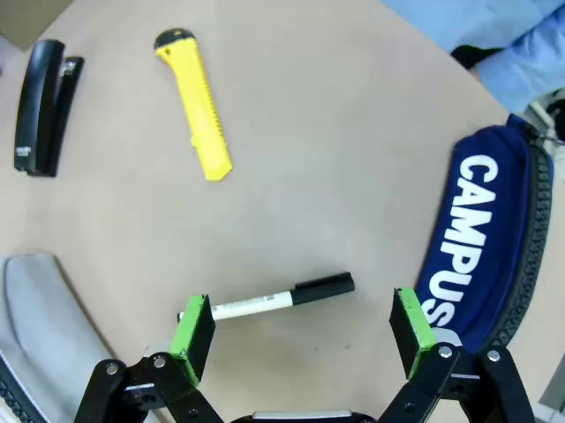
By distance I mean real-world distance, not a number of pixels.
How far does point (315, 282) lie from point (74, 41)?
329mm

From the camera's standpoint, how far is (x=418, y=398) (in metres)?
0.07

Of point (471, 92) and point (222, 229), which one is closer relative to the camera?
point (222, 229)

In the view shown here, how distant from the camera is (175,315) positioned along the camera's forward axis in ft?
0.76

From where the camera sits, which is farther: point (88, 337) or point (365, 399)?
point (365, 399)

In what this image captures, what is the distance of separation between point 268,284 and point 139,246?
0.11 meters

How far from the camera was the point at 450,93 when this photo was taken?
0.28m

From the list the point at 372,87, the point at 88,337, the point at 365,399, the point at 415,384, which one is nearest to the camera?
the point at 415,384

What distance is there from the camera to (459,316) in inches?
8.19

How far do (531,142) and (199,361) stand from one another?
0.880 ft

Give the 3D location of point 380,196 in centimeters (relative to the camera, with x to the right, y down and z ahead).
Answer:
(8.1, -1.9, 26.0)

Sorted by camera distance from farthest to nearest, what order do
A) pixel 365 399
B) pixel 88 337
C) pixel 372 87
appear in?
pixel 372 87 > pixel 365 399 > pixel 88 337

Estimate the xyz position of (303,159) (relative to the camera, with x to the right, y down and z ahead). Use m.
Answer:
(0.017, -0.048, 0.256)

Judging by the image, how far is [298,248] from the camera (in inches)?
9.78

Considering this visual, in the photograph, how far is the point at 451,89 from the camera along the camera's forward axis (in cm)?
28.1

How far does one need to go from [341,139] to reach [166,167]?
0.475 ft

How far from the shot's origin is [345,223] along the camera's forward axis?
25.4 centimetres

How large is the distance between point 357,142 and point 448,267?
0.13m

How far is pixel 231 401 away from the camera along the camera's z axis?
230 mm

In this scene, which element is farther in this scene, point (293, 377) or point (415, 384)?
point (293, 377)

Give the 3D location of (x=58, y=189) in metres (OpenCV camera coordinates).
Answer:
(-0.193, -0.026, 0.231)

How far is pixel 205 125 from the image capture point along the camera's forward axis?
0.798 ft

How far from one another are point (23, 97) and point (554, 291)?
57.4 centimetres
